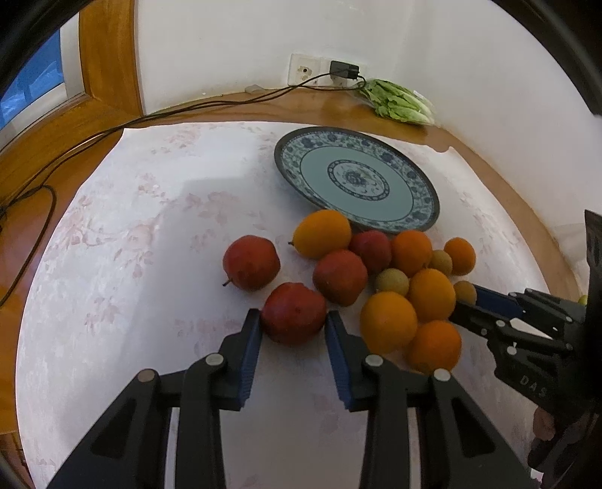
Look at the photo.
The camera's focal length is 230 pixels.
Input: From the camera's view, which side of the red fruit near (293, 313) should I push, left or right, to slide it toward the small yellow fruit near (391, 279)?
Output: left
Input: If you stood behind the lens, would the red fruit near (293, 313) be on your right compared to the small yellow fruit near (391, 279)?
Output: no
